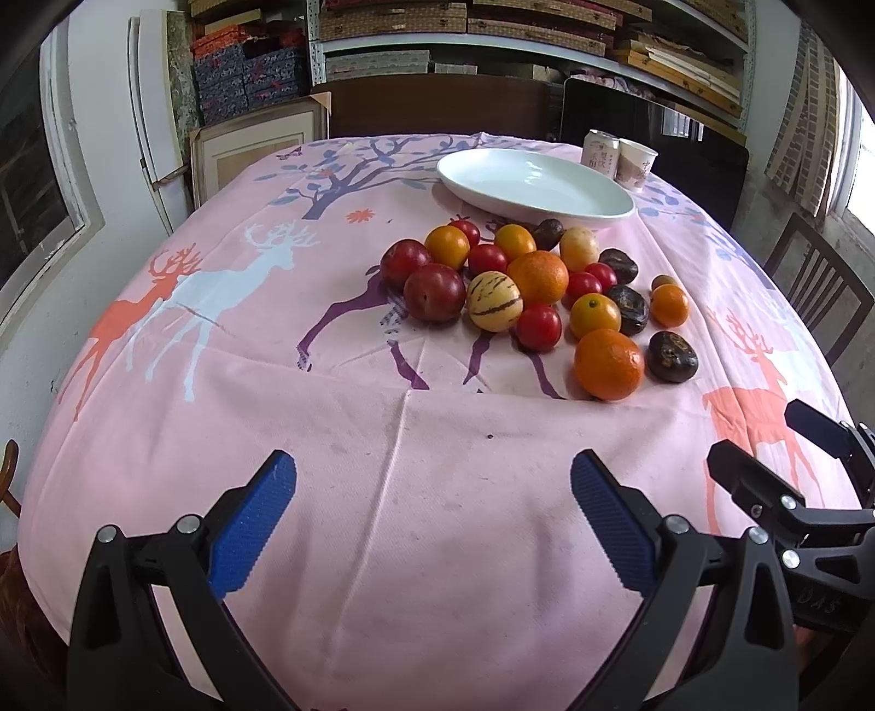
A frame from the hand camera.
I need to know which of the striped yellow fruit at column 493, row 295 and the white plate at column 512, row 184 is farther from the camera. The white plate.
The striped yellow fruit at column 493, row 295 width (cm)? 3.4 centimetres.
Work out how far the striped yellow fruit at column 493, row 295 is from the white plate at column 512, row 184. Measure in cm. 29.7 centimetres.
